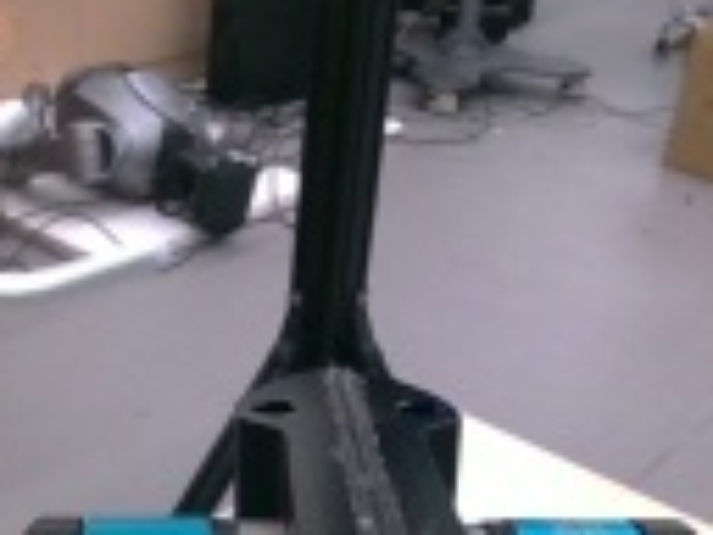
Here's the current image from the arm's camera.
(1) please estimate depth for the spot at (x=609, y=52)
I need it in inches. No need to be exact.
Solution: Looks like 169 in.
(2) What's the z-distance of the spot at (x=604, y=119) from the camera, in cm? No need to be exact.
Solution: The camera is 364 cm from the spot at (x=604, y=119).
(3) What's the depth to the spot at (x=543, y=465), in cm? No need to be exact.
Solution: 87 cm from the camera.
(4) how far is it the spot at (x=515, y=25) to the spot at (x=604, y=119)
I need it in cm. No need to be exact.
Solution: About 66 cm apart.
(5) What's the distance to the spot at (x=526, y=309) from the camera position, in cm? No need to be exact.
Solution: 249 cm, roughly.
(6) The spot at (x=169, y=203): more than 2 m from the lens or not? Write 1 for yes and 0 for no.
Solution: 1
